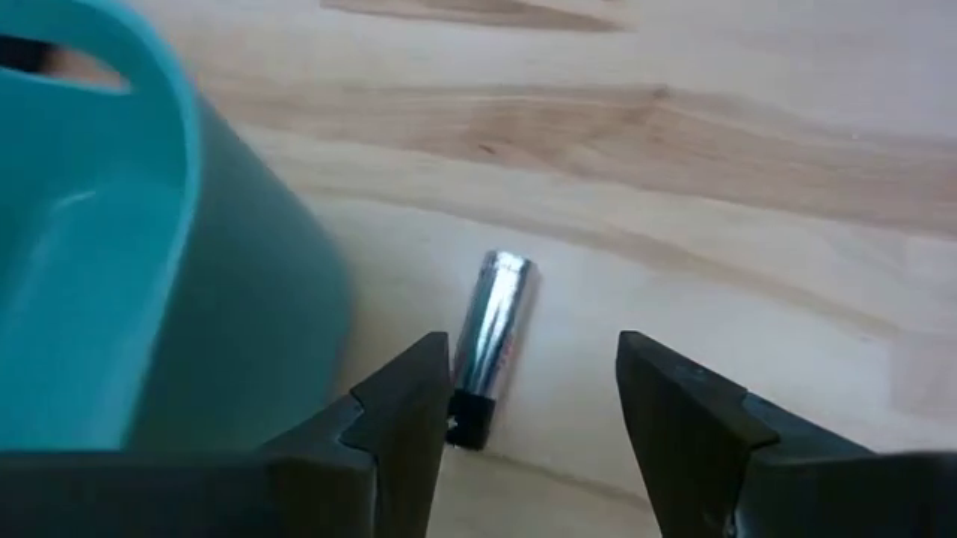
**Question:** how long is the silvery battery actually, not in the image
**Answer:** About 52mm

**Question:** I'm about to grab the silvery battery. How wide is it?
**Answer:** About 15mm

